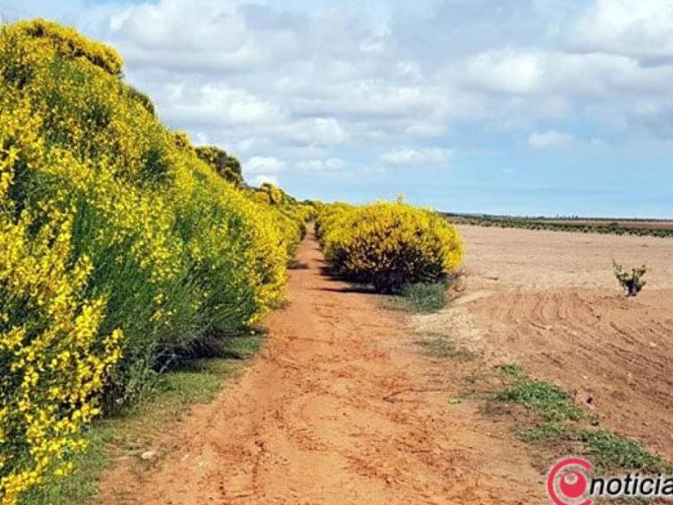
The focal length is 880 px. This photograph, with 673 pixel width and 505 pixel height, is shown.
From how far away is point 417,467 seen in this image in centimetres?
910

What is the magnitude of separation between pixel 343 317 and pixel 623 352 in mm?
7084

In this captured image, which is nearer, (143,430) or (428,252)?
(143,430)

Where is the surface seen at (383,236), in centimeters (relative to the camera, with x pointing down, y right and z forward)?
(-49, 142, 2675)

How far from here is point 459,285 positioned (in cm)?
2816

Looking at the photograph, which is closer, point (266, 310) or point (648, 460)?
point (648, 460)

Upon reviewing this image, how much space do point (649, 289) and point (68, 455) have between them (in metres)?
22.4

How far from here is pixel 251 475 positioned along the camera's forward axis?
864cm

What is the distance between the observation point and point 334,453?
9.48 m

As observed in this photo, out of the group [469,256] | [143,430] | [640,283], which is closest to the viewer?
[143,430]

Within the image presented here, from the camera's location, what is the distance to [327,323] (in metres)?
19.7

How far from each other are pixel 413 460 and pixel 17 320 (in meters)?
4.74

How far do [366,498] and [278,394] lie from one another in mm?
4566

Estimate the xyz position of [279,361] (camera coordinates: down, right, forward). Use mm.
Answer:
(1853, -976, 14982)

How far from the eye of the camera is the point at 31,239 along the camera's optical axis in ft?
27.4

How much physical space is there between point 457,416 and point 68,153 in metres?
5.93

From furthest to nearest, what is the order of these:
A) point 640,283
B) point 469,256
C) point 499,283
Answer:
point 469,256 > point 499,283 > point 640,283

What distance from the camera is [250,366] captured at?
14414mm

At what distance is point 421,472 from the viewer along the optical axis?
894 cm

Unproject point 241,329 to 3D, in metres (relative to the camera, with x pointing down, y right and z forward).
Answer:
(1.45, -1.80, 16.68)

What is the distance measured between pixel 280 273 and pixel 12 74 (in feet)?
20.4

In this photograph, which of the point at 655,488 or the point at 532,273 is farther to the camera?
the point at 532,273

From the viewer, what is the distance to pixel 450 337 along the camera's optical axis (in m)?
18.2
